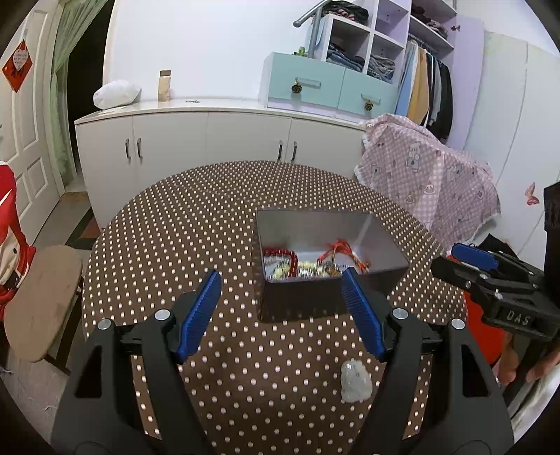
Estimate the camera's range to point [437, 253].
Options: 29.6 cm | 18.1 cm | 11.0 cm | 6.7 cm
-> 29.6 cm
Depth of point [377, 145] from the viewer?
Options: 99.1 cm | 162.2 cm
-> 99.1 cm
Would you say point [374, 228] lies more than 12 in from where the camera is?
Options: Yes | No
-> No
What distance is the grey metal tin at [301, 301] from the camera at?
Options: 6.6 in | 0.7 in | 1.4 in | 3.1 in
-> 6.6 in
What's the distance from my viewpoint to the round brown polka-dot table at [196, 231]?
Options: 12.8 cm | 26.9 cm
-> 26.9 cm
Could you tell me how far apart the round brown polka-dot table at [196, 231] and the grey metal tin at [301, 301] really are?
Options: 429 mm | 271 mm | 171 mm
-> 171 mm
